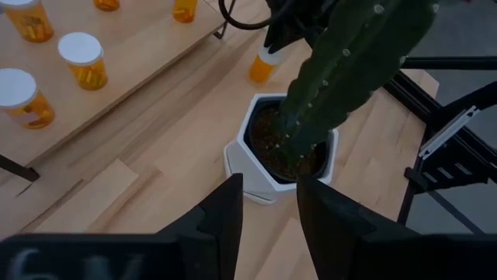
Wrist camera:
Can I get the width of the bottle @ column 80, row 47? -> About 4.9 centimeters.
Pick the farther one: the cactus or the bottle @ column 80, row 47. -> The bottle.
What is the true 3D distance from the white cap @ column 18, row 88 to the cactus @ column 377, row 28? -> About 33.9 centimeters.
